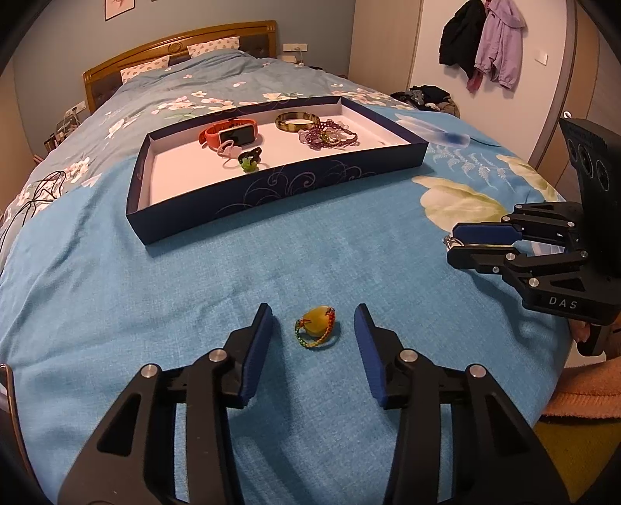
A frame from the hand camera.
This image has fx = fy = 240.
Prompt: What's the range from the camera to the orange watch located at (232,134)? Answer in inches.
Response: Estimated at 9.2 inches.

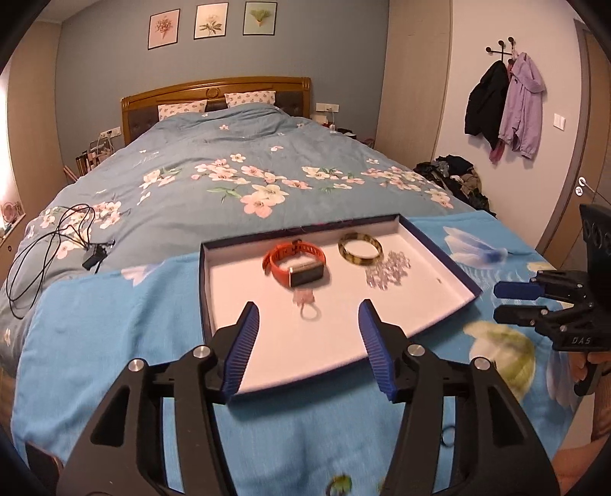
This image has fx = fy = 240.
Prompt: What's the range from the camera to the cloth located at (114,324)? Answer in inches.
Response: Estimated at 7.1 inches.

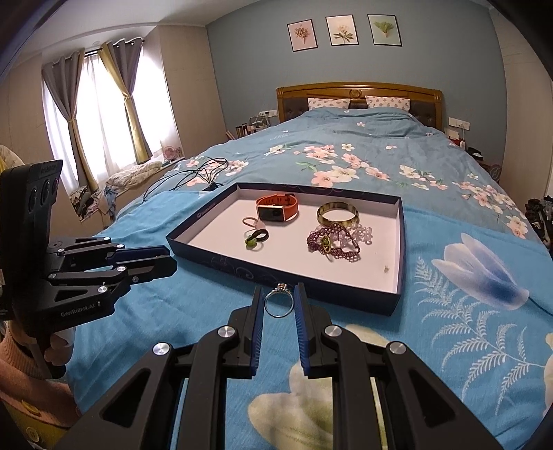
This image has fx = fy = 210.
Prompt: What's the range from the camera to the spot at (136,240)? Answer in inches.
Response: Estimated at 13.5 inches.

